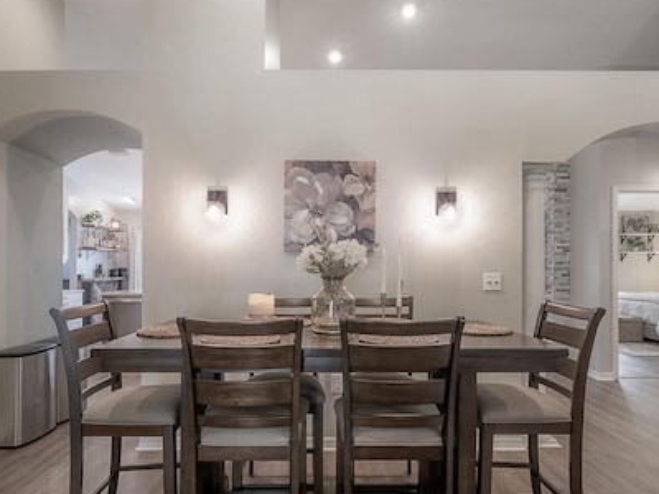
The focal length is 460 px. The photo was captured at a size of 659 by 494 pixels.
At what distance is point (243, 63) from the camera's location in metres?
3.24

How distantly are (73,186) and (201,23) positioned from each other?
22.6 ft

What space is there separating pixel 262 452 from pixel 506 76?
2905 mm

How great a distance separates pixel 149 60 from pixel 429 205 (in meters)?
2.18

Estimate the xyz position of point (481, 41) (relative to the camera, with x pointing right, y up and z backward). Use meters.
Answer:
(1.52, 2.07, -4.98)

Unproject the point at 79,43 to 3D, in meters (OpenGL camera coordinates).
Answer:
(-2.78, 2.25, -5.06)

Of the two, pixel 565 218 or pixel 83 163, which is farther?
pixel 83 163

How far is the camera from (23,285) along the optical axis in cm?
347

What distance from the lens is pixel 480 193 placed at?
10.8 ft

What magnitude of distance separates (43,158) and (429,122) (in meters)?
3.11

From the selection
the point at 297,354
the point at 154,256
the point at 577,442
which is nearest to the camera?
the point at 297,354

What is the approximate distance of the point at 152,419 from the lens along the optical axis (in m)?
1.84

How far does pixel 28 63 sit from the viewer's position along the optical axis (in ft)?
12.5

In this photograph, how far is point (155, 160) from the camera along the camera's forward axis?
3135 mm

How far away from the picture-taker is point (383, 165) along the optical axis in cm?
324

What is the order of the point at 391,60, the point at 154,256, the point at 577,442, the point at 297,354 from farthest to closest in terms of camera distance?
1. the point at 391,60
2. the point at 154,256
3. the point at 577,442
4. the point at 297,354

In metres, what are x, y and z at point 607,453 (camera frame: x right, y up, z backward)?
(1.80, -1.36, -3.11)

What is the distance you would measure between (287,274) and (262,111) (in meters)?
1.13

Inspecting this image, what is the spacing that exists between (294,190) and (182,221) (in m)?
0.80

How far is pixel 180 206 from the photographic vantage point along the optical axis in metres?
3.14

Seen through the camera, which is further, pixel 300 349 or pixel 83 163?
pixel 83 163

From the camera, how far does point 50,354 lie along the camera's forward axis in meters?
3.26

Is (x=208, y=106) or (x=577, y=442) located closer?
(x=577, y=442)
